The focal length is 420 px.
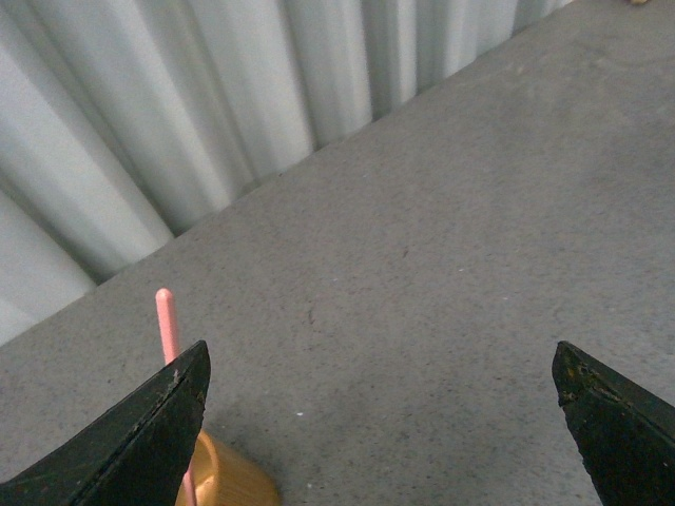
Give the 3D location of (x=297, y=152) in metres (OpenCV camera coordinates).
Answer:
(-0.059, -0.155, 0.616)

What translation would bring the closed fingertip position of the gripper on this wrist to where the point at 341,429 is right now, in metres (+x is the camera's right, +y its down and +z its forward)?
(-0.005, 0.126, 0.262)

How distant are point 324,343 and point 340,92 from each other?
0.385m

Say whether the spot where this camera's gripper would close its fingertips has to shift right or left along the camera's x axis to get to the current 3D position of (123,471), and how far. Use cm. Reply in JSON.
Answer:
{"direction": "left", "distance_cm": 4.2}

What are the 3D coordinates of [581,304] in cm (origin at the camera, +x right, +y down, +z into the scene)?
(23.4, 4.4, 40.1)

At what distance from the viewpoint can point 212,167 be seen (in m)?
0.537

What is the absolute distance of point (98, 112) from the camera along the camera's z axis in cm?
44.6

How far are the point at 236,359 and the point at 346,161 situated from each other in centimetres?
31.4

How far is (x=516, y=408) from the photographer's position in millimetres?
351

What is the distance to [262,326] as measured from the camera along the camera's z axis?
439 millimetres

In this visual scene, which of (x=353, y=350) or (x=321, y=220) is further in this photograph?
(x=321, y=220)

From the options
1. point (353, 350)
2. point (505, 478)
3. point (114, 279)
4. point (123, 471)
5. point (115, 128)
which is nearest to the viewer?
point (123, 471)

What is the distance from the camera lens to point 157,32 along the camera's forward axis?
1.373 ft

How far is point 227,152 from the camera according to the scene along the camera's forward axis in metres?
0.568

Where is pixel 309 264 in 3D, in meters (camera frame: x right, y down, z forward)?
(-0.033, 0.007, 0.483)

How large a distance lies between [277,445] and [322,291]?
0.161 m

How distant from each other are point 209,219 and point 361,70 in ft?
0.982

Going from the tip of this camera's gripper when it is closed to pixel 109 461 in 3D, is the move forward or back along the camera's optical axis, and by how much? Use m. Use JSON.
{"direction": "back", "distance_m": 0.037}

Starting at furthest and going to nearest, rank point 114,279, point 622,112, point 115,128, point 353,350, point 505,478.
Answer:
1. point 622,112
2. point 114,279
3. point 115,128
4. point 353,350
5. point 505,478

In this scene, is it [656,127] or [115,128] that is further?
[656,127]

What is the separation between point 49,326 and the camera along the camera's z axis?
482mm

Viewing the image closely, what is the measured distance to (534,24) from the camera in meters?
0.745

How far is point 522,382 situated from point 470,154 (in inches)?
12.40

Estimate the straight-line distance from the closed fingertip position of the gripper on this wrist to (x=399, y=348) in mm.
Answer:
311

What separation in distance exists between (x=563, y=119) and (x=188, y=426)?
636 mm

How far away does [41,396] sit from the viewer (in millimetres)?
426

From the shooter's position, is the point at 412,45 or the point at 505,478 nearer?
the point at 505,478
